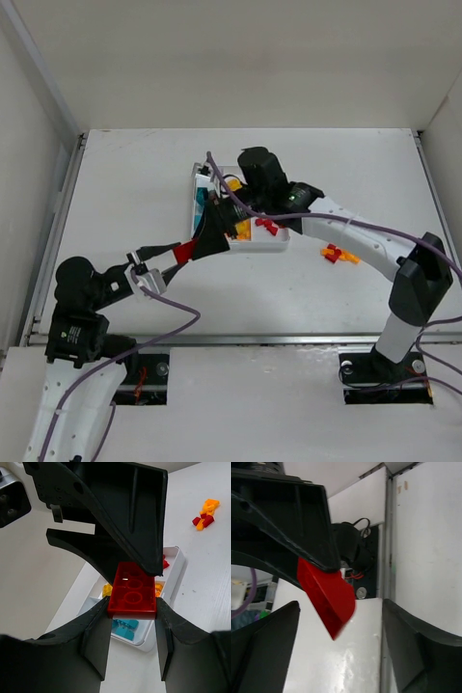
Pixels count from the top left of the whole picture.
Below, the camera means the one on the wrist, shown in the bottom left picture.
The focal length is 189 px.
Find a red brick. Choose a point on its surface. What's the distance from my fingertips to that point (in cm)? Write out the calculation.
Where the fingertips would meet: pixel (132, 600), depth ~ 14.9 cm
Red brick: pixel (133, 597), depth ~ 13.0 cm
Ahead = object depth - fingertip depth = 13.0 - 14.9 = -1.9 cm
Right of the fingertips ~ 0.1 cm
Down from the fingertips ~ -0.4 cm
Total distance = sqrt(ahead**2 + right**2 + down**2) = sqrt((-1.9)**2 + 0.1**2 + (-0.4)**2) = 1.9 cm
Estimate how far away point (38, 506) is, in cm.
18.8
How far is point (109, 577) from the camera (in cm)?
19.7
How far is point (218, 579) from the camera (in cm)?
42.0
